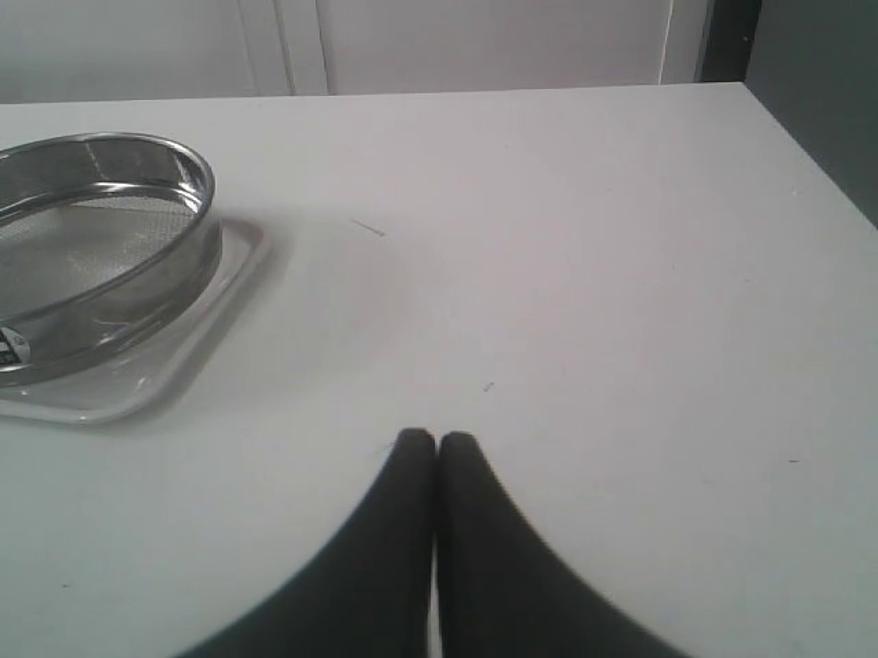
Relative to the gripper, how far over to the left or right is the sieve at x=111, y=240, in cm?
It comes to 21.9cm to the left.
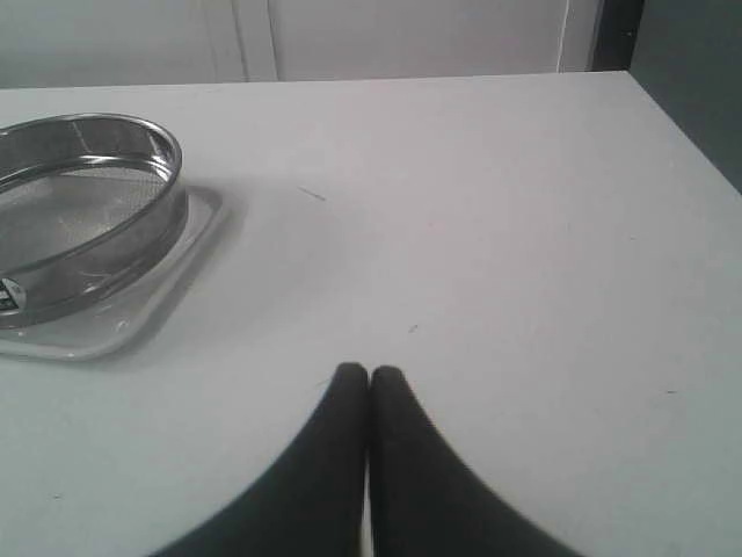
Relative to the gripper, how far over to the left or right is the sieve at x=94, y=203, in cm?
It comes to 22.0cm to the left.
